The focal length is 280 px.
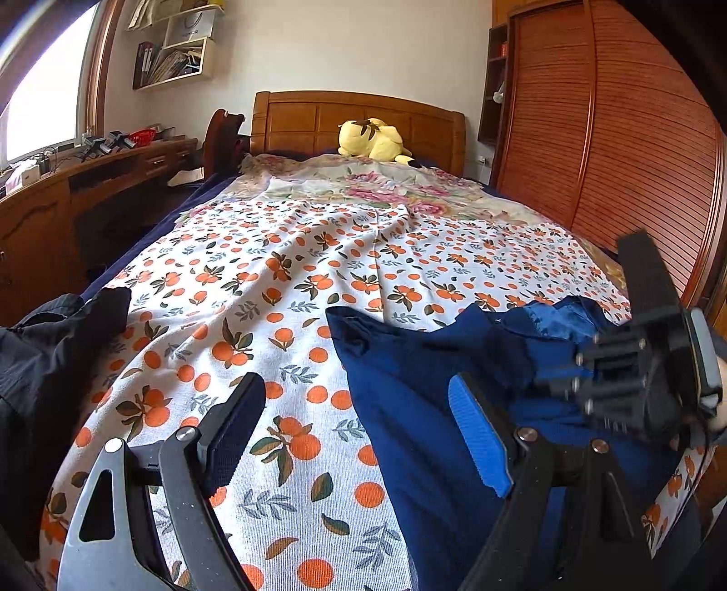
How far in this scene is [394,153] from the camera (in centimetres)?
142.9

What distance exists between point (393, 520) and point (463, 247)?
1.868ft

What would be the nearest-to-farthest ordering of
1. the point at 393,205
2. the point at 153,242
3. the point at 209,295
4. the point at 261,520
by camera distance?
the point at 261,520 < the point at 209,295 < the point at 153,242 < the point at 393,205

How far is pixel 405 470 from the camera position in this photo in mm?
158

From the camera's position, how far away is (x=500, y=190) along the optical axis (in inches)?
58.51

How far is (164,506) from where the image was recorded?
0.12 m

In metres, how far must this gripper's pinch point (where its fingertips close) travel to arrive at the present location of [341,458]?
0.09

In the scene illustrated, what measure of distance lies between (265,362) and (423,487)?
0.597 feet

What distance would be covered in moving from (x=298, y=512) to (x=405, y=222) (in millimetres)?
625

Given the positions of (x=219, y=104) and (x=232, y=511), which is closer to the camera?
(x=232, y=511)

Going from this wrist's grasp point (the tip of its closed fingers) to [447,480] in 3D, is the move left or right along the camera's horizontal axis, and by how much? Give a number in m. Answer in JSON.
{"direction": "right", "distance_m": 0.059}

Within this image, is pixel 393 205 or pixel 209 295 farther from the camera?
pixel 393 205

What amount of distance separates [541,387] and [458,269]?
31.0 centimetres

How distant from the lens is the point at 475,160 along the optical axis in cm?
180.3

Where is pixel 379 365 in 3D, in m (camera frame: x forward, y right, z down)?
(0.244, 0.019, 0.053)

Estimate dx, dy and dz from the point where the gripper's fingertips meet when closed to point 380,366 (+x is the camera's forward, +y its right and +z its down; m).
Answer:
(0.113, 0.020, 0.019)

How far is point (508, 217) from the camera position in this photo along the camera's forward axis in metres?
0.89

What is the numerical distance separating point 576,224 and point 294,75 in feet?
6.00

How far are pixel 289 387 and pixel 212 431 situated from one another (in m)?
0.17

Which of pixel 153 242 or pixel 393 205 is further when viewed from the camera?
pixel 393 205

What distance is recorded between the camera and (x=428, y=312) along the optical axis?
1.198 ft

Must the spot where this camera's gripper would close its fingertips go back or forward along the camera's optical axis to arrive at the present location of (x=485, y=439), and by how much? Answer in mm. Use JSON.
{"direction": "back", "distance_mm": 53}

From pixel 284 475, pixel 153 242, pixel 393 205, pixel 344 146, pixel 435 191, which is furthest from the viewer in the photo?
pixel 344 146

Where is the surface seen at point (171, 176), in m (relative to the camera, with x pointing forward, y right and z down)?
(1.203, -1.055, -0.735)

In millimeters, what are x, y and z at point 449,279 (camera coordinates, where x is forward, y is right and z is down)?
(453, 154, -44)

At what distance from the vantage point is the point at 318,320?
1.051 feet

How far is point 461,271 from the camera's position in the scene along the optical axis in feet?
1.60
